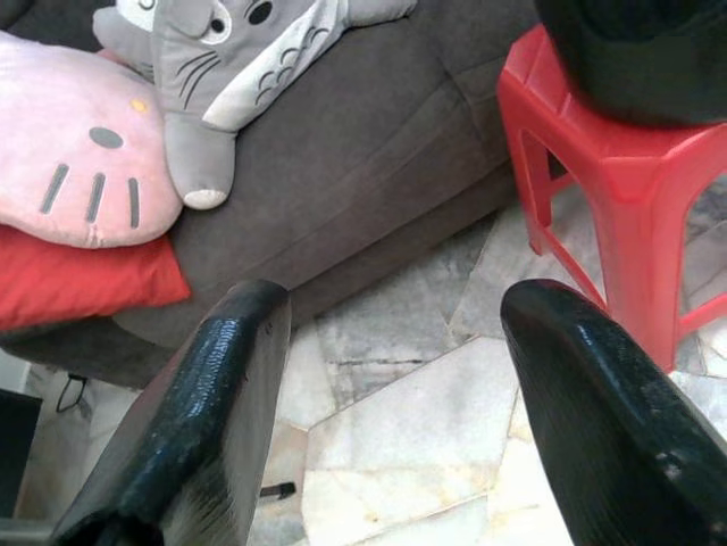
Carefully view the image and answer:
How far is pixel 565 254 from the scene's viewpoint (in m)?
0.71

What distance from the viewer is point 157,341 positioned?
2.679 feet

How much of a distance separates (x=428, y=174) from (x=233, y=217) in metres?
0.29

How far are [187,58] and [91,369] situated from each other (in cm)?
61.3

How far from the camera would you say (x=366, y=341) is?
92.2 centimetres

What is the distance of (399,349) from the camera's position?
87.5 cm

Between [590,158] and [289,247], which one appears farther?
[289,247]

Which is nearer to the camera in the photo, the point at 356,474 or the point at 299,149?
the point at 299,149

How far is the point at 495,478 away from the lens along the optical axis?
693mm

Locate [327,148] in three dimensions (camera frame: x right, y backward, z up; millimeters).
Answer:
(-57, -646, 171)

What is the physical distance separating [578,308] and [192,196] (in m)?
0.66

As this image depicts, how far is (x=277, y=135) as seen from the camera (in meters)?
0.68

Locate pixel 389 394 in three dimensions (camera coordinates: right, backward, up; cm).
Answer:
(3.7, -84.6, -22.5)

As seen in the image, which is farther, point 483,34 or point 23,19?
point 23,19

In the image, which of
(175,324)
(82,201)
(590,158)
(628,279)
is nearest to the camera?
(590,158)

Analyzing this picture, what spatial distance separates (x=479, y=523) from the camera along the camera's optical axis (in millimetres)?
677

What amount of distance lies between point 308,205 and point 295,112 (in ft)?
0.45

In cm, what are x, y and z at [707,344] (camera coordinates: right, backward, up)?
(46.8, -63.9, -10.2)

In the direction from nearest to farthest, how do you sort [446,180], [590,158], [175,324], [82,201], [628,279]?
[590,158], [628,279], [82,201], [446,180], [175,324]

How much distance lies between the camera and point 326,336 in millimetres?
979

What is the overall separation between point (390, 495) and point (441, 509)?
0.09 metres

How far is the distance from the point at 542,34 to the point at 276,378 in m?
0.54

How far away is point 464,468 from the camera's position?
0.72 meters
